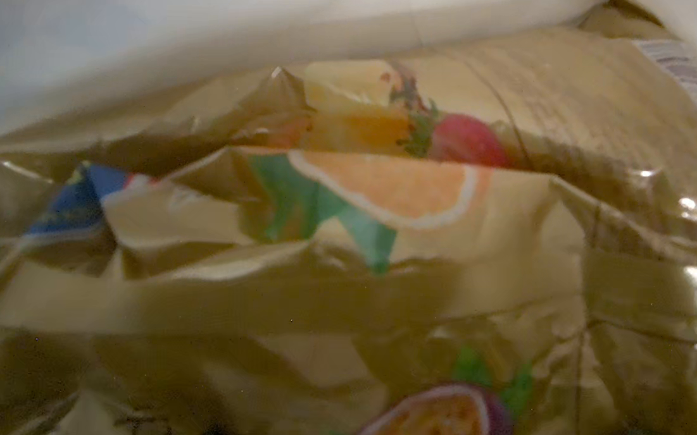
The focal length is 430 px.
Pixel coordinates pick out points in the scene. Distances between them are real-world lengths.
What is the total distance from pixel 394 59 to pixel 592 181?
1.87 inches

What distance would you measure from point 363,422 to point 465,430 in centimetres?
1.9

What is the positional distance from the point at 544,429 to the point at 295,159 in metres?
0.067

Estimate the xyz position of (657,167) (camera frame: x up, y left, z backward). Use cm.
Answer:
(1.0, -6.3, -7.7)

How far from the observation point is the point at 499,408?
76 millimetres

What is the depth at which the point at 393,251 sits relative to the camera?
73 millimetres

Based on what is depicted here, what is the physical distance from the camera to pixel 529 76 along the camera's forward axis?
88 mm

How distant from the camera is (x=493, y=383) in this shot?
2.95 inches

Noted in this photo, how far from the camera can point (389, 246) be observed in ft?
0.240

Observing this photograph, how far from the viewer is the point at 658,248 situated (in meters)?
0.072

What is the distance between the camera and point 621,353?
0.076m

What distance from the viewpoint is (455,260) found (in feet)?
0.239

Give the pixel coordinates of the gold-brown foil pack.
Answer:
(414, 294)

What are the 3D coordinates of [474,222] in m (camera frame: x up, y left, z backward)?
(-0.001, -0.023, -0.073)
